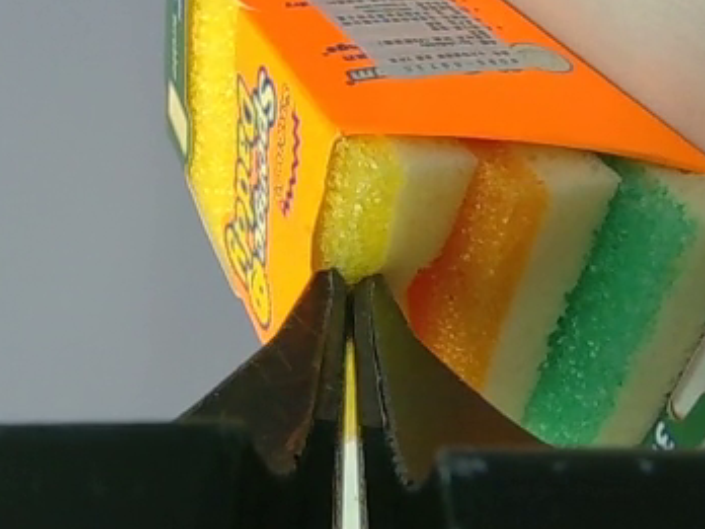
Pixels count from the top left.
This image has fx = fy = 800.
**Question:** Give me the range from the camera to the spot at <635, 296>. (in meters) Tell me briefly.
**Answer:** In camera coordinates, the spot at <635, 296> has a depth of 0.140 meters.

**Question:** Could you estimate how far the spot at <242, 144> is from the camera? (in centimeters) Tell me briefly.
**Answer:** The distance between the lens and the spot at <242, 144> is 17.5 centimeters.

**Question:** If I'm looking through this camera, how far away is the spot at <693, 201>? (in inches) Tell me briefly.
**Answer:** The depth of the spot at <693, 201> is 5.1 inches.

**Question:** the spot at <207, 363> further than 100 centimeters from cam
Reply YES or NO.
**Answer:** NO

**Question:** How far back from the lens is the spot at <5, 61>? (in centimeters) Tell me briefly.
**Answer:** The spot at <5, 61> has a depth from the camera of 37.2 centimeters.

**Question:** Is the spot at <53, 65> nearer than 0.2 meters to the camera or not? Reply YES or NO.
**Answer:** NO

